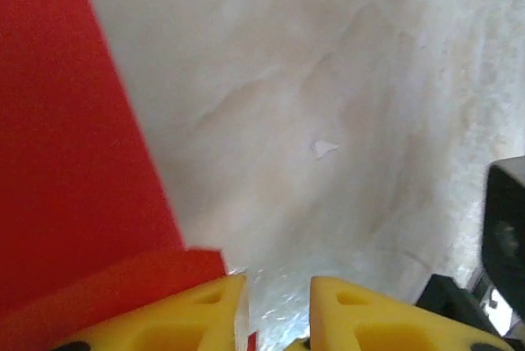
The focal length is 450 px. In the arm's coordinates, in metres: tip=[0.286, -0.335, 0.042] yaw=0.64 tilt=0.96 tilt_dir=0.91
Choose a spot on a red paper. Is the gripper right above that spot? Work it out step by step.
Red paper: pixel (24, 143)
Spot straight below the gripper: (194, 261)
Error right in the image ≈ -0.037 m
Error up in the image ≈ 0.037 m
Image right, in the arm's axes = (cos(yaw), sin(yaw)) = (cos(0.64), sin(0.64)) = (0.802, 0.597)
Image up, in the arm's axes = (-sin(yaw), cos(yaw)) = (-0.597, 0.802)
Move = error right · image right + error up · image up = -0.037 · (0.802, 0.597) + 0.037 · (-0.597, 0.802) = (-0.052, 0.008) m
Target = tip + move = (0.286, -0.335) + (-0.052, 0.008) = (0.234, -0.327) m
Length of the move = √((-0.052)² + 0.008²) = 0.053 m
Lined up (within 0.02 m)? 0.053 ≥ 0.02, so no
